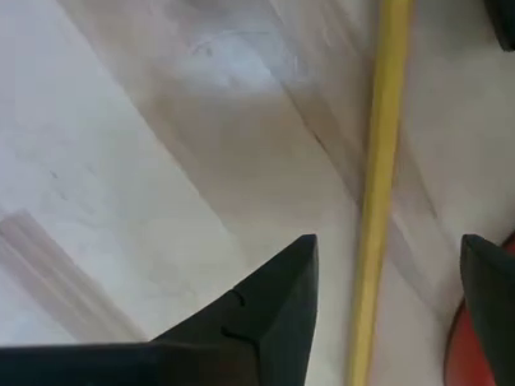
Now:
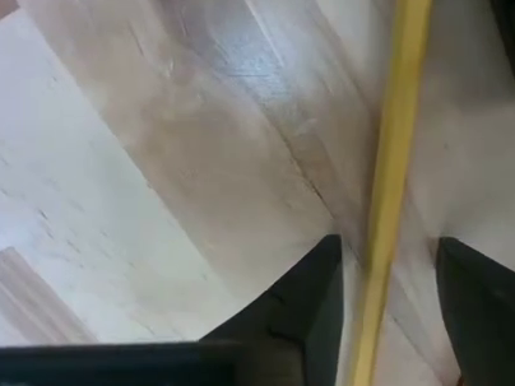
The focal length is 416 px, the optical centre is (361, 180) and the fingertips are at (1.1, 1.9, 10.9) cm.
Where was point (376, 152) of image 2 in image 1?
[370, 99]
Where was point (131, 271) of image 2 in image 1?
[146, 231]
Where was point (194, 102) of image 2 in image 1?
[201, 59]
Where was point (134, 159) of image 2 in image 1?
[144, 116]
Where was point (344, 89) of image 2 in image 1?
[340, 42]
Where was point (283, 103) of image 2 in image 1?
[285, 57]
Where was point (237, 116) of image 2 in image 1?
[242, 71]
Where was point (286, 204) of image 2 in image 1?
[290, 153]
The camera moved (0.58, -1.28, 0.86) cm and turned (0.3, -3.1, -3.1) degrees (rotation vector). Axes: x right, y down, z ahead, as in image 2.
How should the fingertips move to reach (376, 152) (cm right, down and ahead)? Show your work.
In image 1: (370, 99)
Lens distortion: small
With the camera's turn undone = (370, 99) rotated by (-0.3, 3.1, 3.1) degrees = (397, 102)
Parallax in y = 102 - 152 = -50 px
Pixels from centre = 102 - 180 = -78 px
Depth = (focal length · move down - pixels from centre · move ahead) / parallax = (416 · (-1.28) - (-78) · 0.86) / (-50) = (-532.48 - (-67.08)) / (-50) = -465.4 / (-50) = 9.3 cm
Right of the camera = (x - centre x) · depth / focal length = (376 - 361) · 9.3 / 416 = 0.3 cm
Down from the camera = (y - centre y) · depth / focal length = (152 - 180) · 9.3 / 416 = -0.6 cm
Offset = (right, down, depth) - fingertips = (0.3, -0.6, 9.3) - (1.1, 1.9, 10.9) = (-0.8, -2.5, -1.6) cm
Between the fingers? no
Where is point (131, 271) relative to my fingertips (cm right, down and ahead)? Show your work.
In image 1: (146, 231)
Lens distortion: small
With the camera's turn undone = (146, 231) rotated by (-0.3, 3.1, 3.1) degrees = (171, 221)
Parallax in y = 221 - 271 = -50 px
Pixels from centre = 221 - 180 = 41 px
Depth = (focal length · move down - pixels from centre · move ahead) / parallax = (416 · (-1.28) - 41 · 0.86) / (-50) = (-532.48 - 35.26) / (-50) = -567.74 / (-50) = 11.4 cm
Right of the camera = (x - centre x) · depth / focal length = (131 - 361) · 11.4 / 416 = -6.3 cm
Down from the camera = (y - centre y) · depth / focal length = (271 - 180) · 11.4 / 416 = 2.5 cm
Offset = (right, down, depth) - fingertips = (-6.3, 2.5, 11.4) - (1.1, 1.9, 10.9) = (-7.4, 0.6, 0.5) cm
Between the fingers? no
